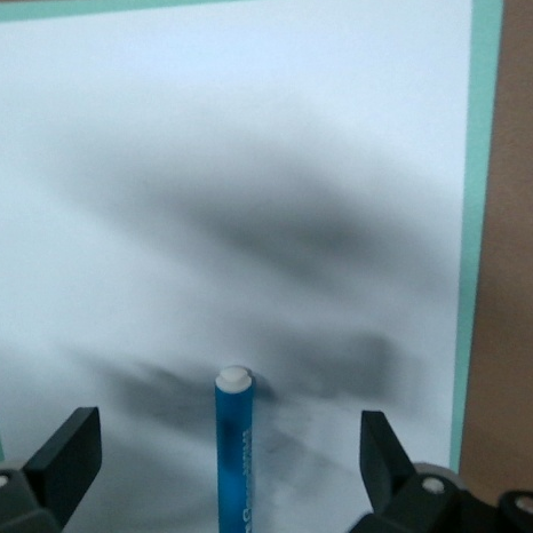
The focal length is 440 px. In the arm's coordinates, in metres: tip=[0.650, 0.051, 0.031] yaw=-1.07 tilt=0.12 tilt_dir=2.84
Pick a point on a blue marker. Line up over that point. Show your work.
Blue marker: at (233, 383)
Where the gripper would land: (241, 395)
Offset right in the image: about -0.004 m
Offset up in the image: about 0.003 m
Image right, in the arm's axes = (cos(yaw), sin(yaw)) = (cos(-1.07), sin(-1.07)) = (0.480, -0.877)
Image up, in the arm's axes = (-sin(yaw), cos(yaw)) = (0.877, 0.480)
Move = offset right * image right + offset up * image up = -0.004 * (0.480, -0.877) + 0.003 * (0.877, 0.480) = (0.001, 0.005) m
Target = tip + move = (0.650, 0.051) + (0.001, 0.005) = (0.651, 0.056) m
Distance to move = sqrt(0.001^2 + 0.005^2) = 0.005 m
Lined up before the move (within 0.02 m)? 0.005 < 0.02, so yes
